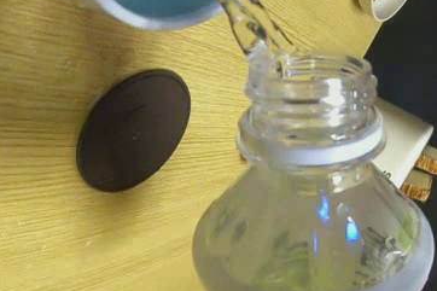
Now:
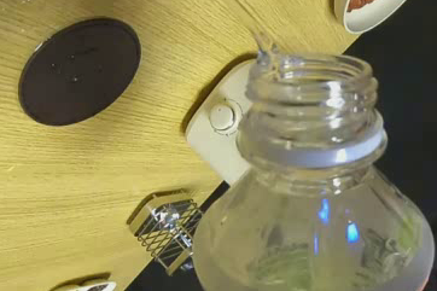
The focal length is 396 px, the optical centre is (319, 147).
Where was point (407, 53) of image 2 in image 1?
[433, 26]
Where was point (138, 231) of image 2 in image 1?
hidden
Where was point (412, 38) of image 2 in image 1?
[433, 9]
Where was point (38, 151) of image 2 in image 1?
[111, 219]
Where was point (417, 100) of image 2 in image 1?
out of view
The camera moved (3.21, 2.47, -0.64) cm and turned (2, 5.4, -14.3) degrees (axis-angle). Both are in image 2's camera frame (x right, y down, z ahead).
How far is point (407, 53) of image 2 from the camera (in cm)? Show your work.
Same point in image 1: (433, 26)
Lens distortion: too large to triangulate
Depth by eye ≈ 65.7 cm
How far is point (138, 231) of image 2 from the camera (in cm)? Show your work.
Same point in image 1: hidden, so can't triangulate
Depth by eye ≈ 49.2 cm
